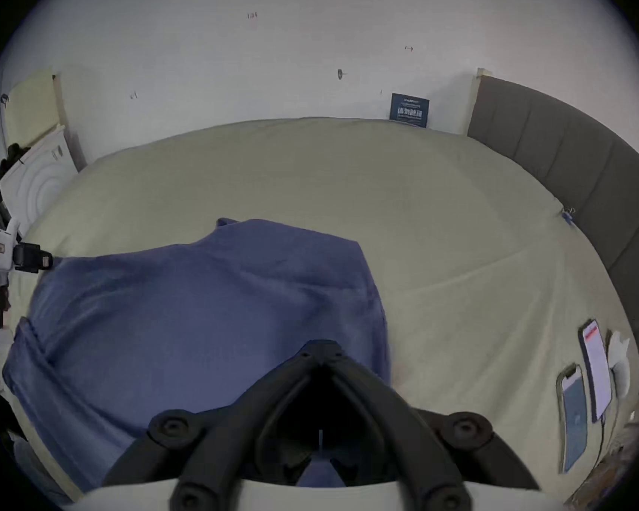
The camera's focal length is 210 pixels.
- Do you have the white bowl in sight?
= nope
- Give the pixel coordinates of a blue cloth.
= (197, 310)
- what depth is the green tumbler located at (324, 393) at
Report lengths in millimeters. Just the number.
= no green tumbler in this image
